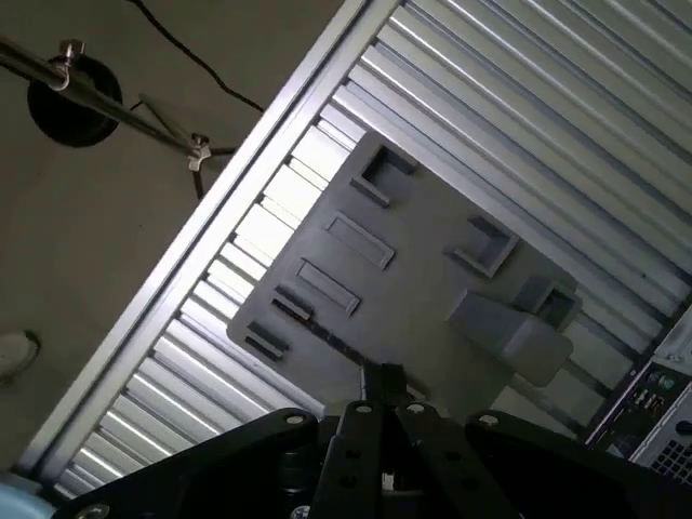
Q: Hey, which is nearer the camera, the spot at pixel (x=105, y=119) or the spot at pixel (x=528, y=66)?
A: spot at pixel (x=528, y=66)
Q: For the spot at pixel (x=381, y=43) and the spot at pixel (x=88, y=277), whose distance to the camera is larger?
A: spot at pixel (x=88, y=277)
Q: Between the spot at pixel (x=303, y=65) and the spot at pixel (x=26, y=182), what's closest to the camera?
A: spot at pixel (x=303, y=65)
Q: distance from the spot at pixel (x=528, y=66) to the spot at pixel (x=62, y=260), in cm? Just the number.
A: 120.8
Q: The spot at pixel (x=62, y=260) — depth, in cm? Just the number.
A: 112.9
